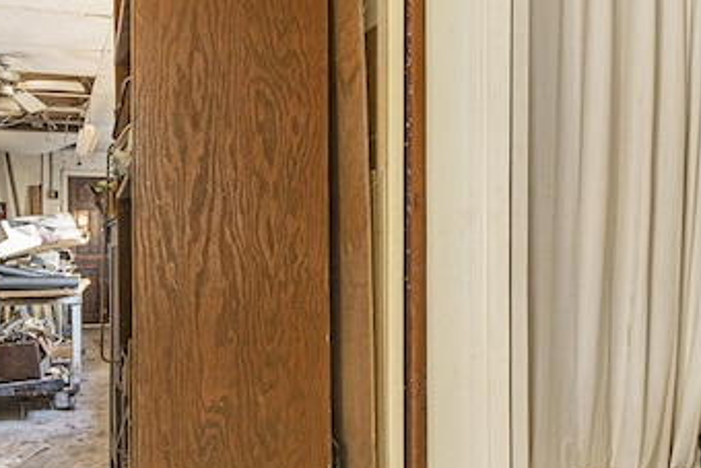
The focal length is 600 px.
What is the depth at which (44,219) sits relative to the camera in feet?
14.3

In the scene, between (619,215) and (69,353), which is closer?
(619,215)

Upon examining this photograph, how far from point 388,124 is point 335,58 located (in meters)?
0.23

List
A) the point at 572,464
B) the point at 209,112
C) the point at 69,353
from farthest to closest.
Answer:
the point at 69,353 → the point at 572,464 → the point at 209,112

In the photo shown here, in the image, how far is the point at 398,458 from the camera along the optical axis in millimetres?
1350

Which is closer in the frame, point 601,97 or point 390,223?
point 390,223

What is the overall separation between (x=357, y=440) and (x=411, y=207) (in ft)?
1.78

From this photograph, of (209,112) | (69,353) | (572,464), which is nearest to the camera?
(209,112)

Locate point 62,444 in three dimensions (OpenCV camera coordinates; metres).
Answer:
(-1.72, 1.26, 3.27)

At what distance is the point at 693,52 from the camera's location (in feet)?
6.15

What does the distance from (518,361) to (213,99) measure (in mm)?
894

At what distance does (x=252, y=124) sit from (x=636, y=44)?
3.48 feet

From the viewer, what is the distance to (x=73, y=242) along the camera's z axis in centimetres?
435

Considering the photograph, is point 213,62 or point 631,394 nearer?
point 213,62

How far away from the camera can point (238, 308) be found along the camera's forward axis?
4.38ft

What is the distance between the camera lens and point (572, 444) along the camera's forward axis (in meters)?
1.66

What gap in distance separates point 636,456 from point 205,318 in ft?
3.99

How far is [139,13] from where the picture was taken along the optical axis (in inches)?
51.0

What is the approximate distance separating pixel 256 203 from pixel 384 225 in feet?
0.96

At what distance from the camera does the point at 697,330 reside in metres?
1.82

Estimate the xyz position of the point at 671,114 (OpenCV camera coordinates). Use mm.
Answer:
(829, -310, 1820)

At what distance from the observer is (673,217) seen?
181cm

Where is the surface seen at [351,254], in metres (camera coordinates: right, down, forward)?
(-0.01, 0.05, 1.42)
